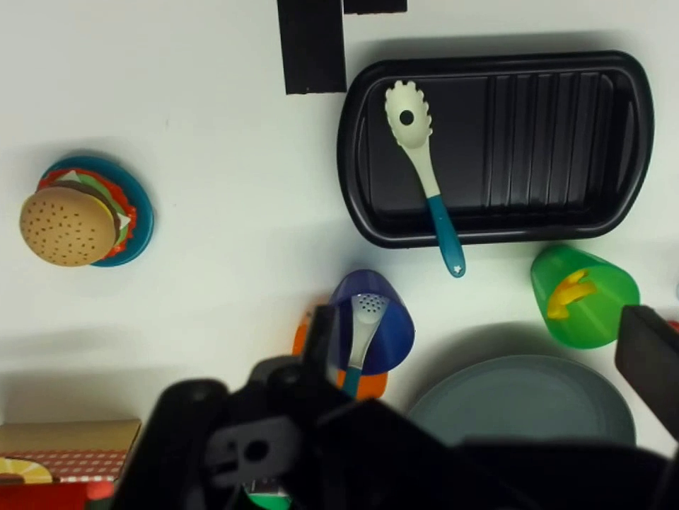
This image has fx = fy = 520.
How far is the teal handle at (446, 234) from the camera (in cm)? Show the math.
Physical span: about 7.3 cm
Edge pixels: (433, 196), (460, 276)
Span in the image = sqrt((460 - 433)^2 + (276 - 196)^2) = 84 px
Distance from the camera = focal length * physical span / span in the image = 520 * 7.3 / 84 = 45.2 cm
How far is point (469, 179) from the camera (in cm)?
45.4
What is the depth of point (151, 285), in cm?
48.2
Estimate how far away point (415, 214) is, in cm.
46.3
